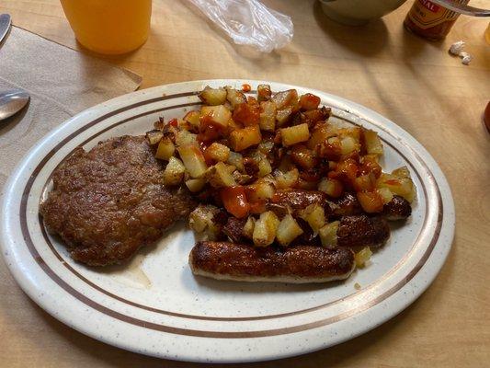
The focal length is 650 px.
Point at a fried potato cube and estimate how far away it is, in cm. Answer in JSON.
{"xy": [204, 221], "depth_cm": 41.8}
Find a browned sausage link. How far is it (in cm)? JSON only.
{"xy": [270, 261], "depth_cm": 39.9}
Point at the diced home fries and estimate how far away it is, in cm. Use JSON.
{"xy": [274, 162], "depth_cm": 45.5}
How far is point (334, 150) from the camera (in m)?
0.437
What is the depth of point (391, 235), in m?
0.441
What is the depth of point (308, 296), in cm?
40.3
